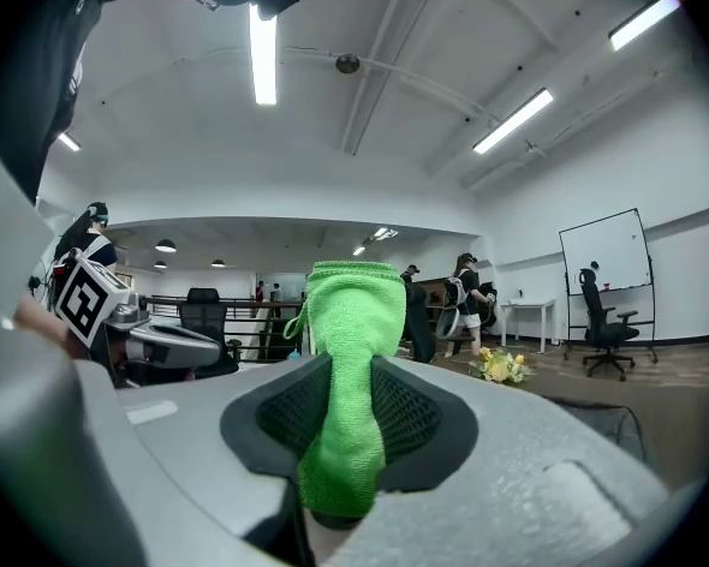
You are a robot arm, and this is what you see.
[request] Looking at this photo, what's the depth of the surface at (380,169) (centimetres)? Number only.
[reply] 260
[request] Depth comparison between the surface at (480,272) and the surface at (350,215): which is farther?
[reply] surface at (480,272)
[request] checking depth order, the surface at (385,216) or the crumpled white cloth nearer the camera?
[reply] crumpled white cloth not visible
